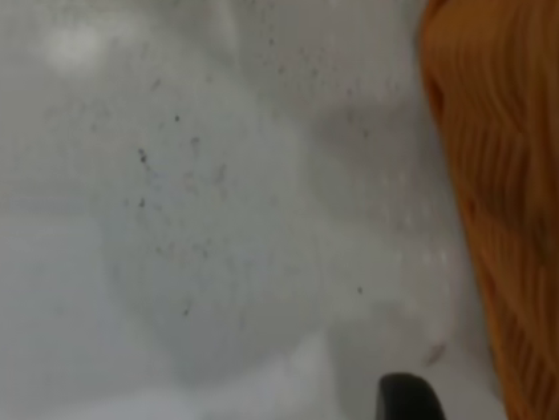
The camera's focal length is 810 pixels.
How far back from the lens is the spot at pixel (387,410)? 11.2cm.
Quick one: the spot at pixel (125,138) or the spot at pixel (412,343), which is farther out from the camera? The spot at pixel (412,343).
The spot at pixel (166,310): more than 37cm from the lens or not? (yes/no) No.
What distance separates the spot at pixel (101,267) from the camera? 17.1cm.
